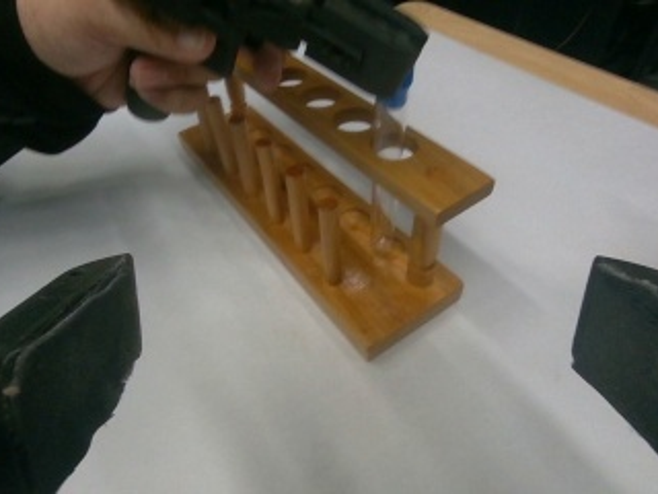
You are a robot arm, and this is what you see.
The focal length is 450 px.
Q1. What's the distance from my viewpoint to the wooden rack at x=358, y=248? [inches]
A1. I'd estimate 10.4 in.

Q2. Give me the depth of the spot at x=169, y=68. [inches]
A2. Its depth is about 7.8 in.

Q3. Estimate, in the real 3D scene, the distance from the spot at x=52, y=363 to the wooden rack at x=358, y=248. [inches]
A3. About 8.3 in, straight-line.

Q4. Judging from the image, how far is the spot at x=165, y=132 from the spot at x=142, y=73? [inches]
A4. Somewhere around 7.7 in.

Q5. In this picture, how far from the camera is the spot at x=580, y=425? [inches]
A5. Somewhere near 8.2 in.

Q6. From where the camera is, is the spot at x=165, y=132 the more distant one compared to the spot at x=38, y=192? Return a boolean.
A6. True

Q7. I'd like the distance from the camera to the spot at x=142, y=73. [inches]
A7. It's 7.8 in away.

